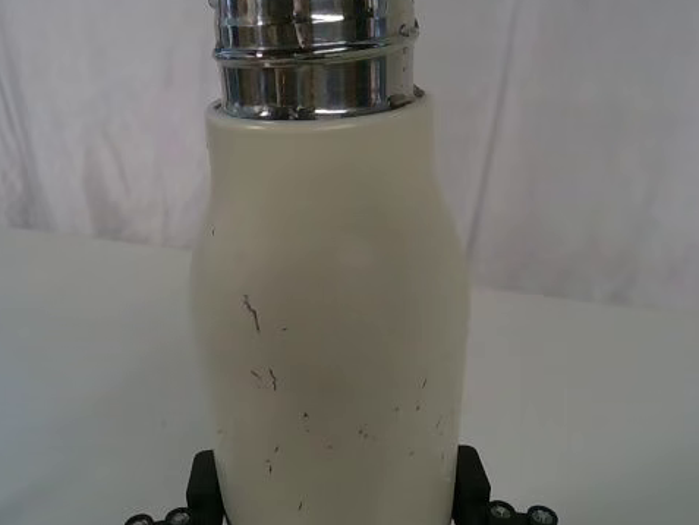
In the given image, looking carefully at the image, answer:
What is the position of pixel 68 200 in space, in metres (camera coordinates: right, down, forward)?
(-0.331, -0.073, 0.660)

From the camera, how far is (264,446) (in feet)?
0.441

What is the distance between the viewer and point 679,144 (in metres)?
0.434

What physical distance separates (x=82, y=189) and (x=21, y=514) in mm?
450

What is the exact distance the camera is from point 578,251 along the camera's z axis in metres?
0.488

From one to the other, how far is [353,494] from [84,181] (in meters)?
0.605

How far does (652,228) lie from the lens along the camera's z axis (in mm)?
463

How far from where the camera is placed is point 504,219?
0.496 m

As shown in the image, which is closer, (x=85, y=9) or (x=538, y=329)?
(x=538, y=329)

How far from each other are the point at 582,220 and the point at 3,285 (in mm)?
505

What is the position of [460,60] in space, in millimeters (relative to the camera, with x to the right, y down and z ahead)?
(85, -155, 454)

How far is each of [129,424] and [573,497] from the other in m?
0.244

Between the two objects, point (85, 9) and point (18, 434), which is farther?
point (85, 9)

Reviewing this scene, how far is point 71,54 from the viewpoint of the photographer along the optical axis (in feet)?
1.896

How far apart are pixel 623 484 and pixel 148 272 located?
1.337ft

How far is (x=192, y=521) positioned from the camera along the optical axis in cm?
14.6

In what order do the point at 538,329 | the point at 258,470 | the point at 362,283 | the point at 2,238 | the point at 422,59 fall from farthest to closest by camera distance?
1. the point at 2,238
2. the point at 422,59
3. the point at 538,329
4. the point at 258,470
5. the point at 362,283

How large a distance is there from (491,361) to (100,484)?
0.246m

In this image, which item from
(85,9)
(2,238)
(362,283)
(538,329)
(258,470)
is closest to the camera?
(362,283)

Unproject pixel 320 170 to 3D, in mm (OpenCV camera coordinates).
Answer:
(-6, -17, 110)

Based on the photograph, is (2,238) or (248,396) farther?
(2,238)

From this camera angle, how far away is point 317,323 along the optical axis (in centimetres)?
11.8

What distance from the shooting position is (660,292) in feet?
1.581
